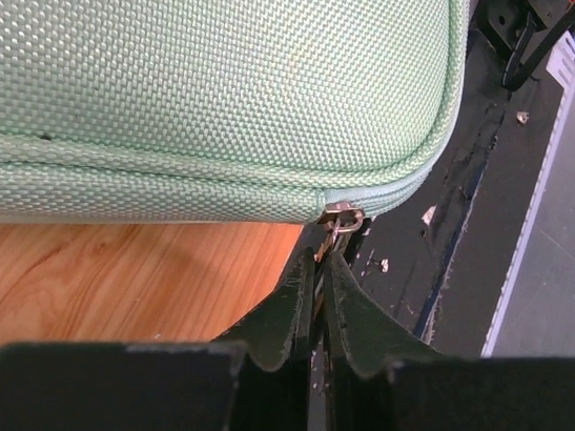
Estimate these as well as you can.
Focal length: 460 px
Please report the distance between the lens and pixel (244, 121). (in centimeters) I'd estimate 10.3 cm.
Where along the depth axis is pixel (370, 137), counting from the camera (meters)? Approximately 0.119 m.
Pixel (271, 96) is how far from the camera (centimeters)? That's 10.5 cm.
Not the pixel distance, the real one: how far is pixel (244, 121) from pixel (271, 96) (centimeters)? I'd say 0.9 cm.
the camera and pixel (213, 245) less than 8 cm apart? No.
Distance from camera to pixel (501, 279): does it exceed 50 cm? No.
